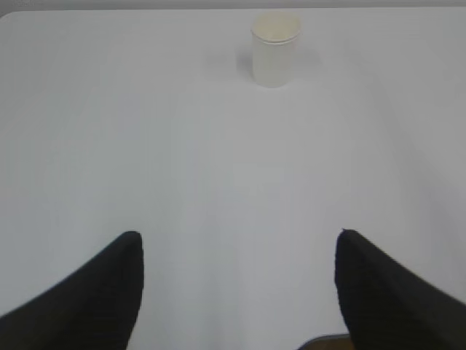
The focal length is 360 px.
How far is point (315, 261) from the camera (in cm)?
36.6
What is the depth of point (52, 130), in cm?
47.1
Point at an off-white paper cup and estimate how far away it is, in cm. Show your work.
Position in the image: (275, 29)
Endpoints: (253, 49), (294, 49)
Size in pixels = 294 - 253 = 41 px
True size ≈ 5.6 cm
Distance from the camera = focal length · true size / size in pixels = 360 · 5.6 / 41 = 49.2 cm
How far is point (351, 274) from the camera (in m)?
0.104
